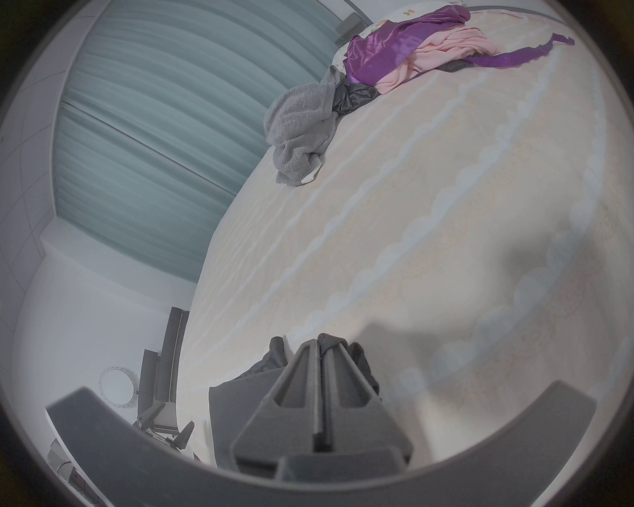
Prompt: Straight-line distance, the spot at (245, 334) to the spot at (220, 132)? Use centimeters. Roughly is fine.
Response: approx. 151 centimeters

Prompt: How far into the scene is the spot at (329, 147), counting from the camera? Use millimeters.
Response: approx. 279 millimeters

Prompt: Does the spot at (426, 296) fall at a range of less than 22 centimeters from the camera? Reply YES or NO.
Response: YES

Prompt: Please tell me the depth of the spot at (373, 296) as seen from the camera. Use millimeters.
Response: approx. 117 millimeters

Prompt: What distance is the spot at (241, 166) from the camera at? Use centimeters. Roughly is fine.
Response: approx. 131 centimeters

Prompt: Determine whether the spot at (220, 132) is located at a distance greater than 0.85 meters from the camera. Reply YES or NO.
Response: YES

